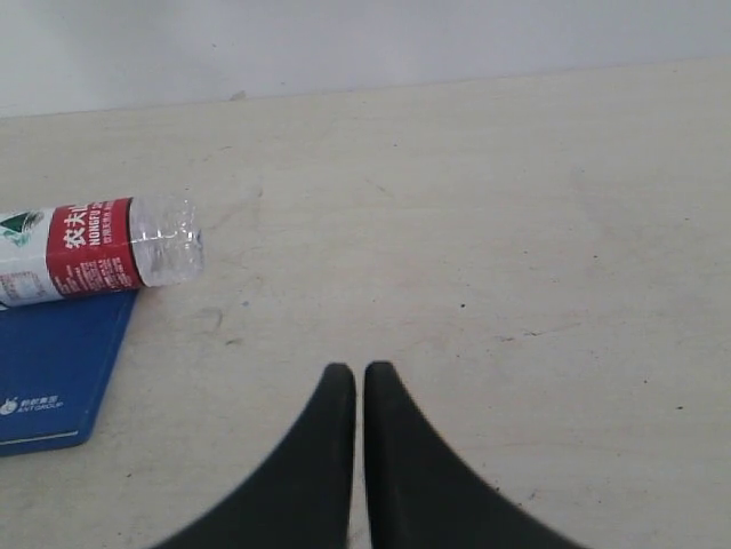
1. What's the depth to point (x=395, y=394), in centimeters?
10.0
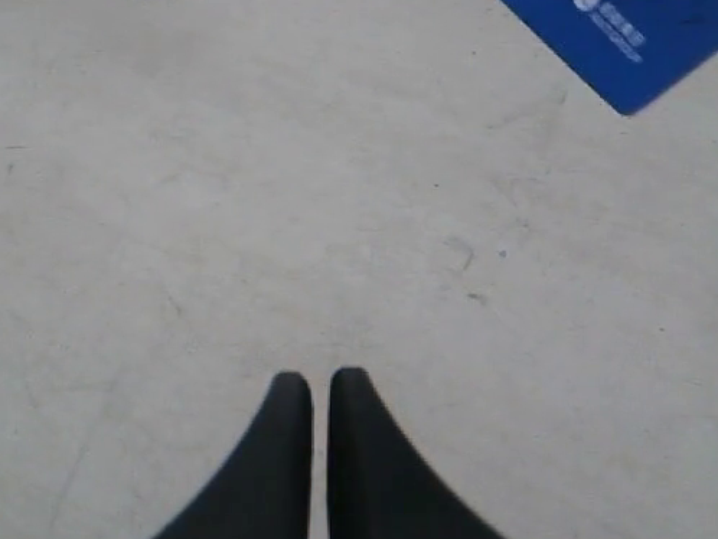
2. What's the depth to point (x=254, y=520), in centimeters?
7.4
